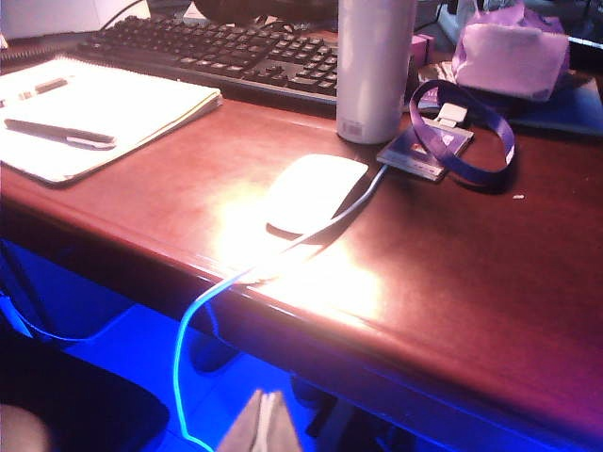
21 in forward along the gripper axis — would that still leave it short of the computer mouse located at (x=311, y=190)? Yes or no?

no

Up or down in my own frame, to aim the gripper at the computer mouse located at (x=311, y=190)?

down

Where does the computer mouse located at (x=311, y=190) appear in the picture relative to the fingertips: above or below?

above

